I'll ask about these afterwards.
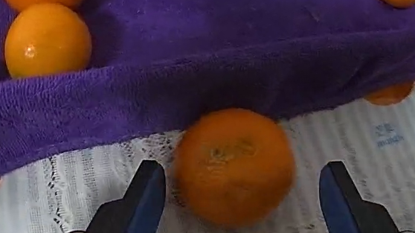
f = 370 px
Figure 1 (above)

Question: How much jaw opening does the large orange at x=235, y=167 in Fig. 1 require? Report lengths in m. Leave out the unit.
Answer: 0.040

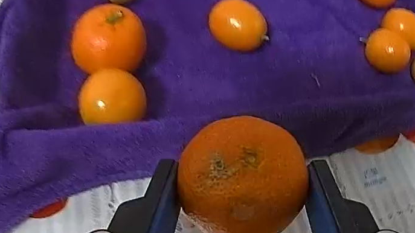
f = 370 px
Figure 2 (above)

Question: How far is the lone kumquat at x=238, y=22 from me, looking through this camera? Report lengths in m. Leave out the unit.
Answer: 0.222

